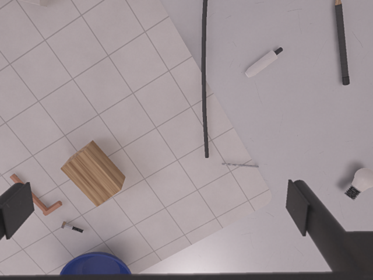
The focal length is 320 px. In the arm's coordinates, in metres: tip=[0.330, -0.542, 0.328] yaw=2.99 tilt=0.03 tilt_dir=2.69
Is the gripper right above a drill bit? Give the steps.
Drill bit: at (241, 165)
Going straight down, the gripper lands at: (170, 83)
Gap right in the image ≈ 0.096 m
Gap up in the image ≈ -0.115 m
Image right, in the arm's axes = (cos(yaw), sin(yaw)) = (cos(2.99), sin(2.99)) = (-0.989, 0.151)
Image up, in the arm's axes = (-sin(yaw), cos(yaw)) = (-0.151, -0.989)
Move = gap right × image right + gap up × image up = 0.096 × (-0.989, 0.151) + (-0.115) × (-0.151, -0.989) = (-0.078, 0.128) m
Goal = tip + move = (0.330, -0.542) + (-0.078, 0.128) = (0.252, -0.414) m
Length of the move = √((-0.078)² + 0.128²) = 0.150 m
Lined up (within 0.02 m)? 0.150 ≥ 0.02, so no
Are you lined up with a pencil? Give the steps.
Pencil: at (342, 42)
Going straight down, the gripper lands at: (170, 83)
Gap right in the image ≈ 0.212 m
Gap up in the image ≈ 0.048 m
Image right, in the arm's axes = (cos(yaw), sin(yaw)) = (cos(2.99), sin(2.99)) = (-0.989, 0.151)
Image up, in the arm's axes = (-sin(yaw), cos(yaw)) = (-0.151, -0.989)
Move = gap right × image right + gap up × image up = 0.212 × (-0.989, 0.151) + 0.048 × (-0.151, -0.989) = (-0.217, -0.015) m
Goal = tip + move = (0.330, -0.542) + (-0.217, -0.015) = (0.113, -0.557) m
Length of the move = √((-0.217)² + (-0.015)²) = 0.218 m
Lined up (within 0.02 m)? 0.218 ≥ 0.02, so no
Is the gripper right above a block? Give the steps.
Block: at (94, 174)
Going straight down, the gripper lands at: (170, 83)
Gap right in the image ≈ -0.097 m
Gap up in the image ≈ -0.107 m
Image right, in the arm's axes = (cos(yaw), sin(yaw)) = (cos(2.99), sin(2.99)) = (-0.989, 0.151)
Image up, in the arm's axes = (-sin(yaw), cos(yaw)) = (-0.151, -0.989)
Move = gap right × image right + gap up × image up = -0.097 × (-0.989, 0.151) + (-0.107) × (-0.151, -0.989) = (0.112, 0.091) m
Goal = tip + move = (0.330, -0.542) + (0.112, 0.091) = (0.442, -0.451) m
Length of the move = √(0.112² + 0.091²) = 0.144 m
Lined up (within 0.02 m)? 0.144 ≥ 0.02, so no
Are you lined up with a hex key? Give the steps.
Hex key: at (38, 200)
Going straight down, the gripper lands at: (170, 83)
Gap right in the image ≈ -0.188 m
Gap up in the image ≈ -0.161 m
Image right, in the arm's axes = (cos(yaw), sin(yaw)) = (cos(2.99), sin(2.99)) = (-0.989, 0.151)
Image up, in the arm's axes = (-sin(yaw), cos(yaw)) = (-0.151, -0.989)
Move = gap right × image right + gap up × image up = -0.188 × (-0.989, 0.151) + (-0.161) × (-0.151, -0.989) = (0.210, 0.131) m
Goal = tip + move = (0.330, -0.542) + (0.210, 0.131) = (0.540, -0.411) m
Length of the move = √(0.210² + 0.131²) = 0.248 m
Lined up (within 0.02 m)? 0.248 ≥ 0.02, so no
